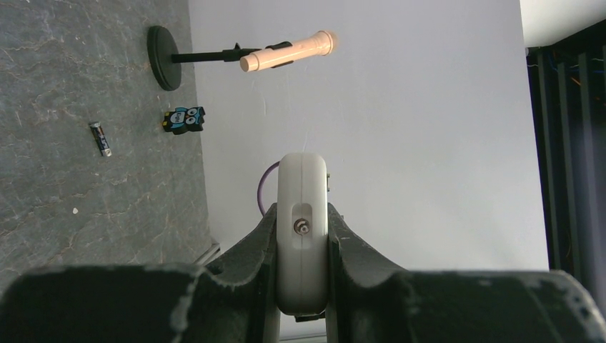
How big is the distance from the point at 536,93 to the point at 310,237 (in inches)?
105.72

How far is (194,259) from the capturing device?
2.116 feet

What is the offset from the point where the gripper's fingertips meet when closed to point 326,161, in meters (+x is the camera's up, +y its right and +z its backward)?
(0.049, 0.053, -0.699)

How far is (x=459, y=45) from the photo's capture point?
0.860 m

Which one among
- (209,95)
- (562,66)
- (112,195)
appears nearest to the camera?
(112,195)

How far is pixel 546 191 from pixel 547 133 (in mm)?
400

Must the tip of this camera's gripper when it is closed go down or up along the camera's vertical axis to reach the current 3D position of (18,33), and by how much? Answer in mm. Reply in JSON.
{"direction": "up", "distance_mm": 141}

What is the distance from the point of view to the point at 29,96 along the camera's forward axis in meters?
0.274

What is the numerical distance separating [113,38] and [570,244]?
2.685m

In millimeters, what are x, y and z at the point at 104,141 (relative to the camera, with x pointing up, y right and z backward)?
(37, -244, -367)

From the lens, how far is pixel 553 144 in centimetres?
207.9

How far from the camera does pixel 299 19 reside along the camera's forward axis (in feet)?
2.793

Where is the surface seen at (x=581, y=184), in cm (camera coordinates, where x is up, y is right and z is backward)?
(-8.3, 173.2, -192.8)

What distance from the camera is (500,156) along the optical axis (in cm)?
86.5

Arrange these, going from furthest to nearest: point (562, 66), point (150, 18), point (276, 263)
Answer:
point (562, 66) → point (150, 18) → point (276, 263)

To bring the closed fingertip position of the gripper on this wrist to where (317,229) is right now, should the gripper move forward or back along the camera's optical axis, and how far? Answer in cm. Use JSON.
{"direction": "back", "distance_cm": 4.8}

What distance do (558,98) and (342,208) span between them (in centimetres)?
203.4

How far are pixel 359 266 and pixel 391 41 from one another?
2.942 feet

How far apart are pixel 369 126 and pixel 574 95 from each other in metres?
1.873

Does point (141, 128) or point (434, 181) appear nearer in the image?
point (141, 128)

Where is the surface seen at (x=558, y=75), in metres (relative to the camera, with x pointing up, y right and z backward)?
(0.634, 1.649, -2.003)

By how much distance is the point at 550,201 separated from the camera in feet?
6.978

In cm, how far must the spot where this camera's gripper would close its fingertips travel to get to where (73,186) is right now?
29.5

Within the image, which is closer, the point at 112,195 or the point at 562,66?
the point at 112,195

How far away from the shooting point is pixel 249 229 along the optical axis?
0.848m

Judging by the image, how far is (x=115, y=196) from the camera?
38.8 cm

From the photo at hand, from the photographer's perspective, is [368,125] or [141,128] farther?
[368,125]
